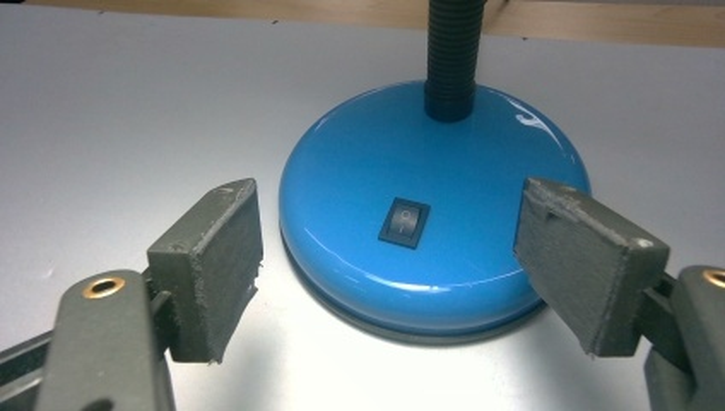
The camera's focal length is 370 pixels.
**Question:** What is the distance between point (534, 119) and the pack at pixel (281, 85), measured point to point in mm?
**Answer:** I can't spot any pack.

